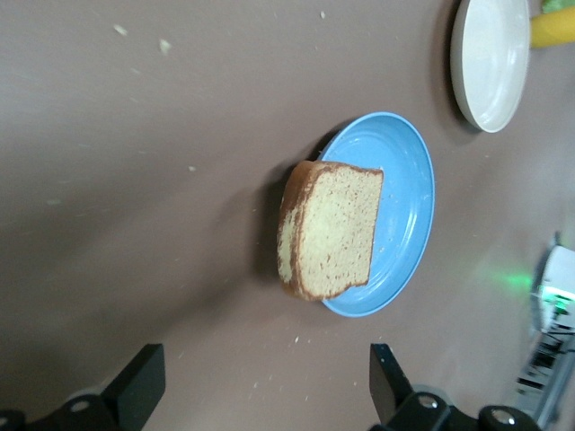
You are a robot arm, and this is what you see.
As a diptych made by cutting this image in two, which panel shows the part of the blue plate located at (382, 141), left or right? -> right
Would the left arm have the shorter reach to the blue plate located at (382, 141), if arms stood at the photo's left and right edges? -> no
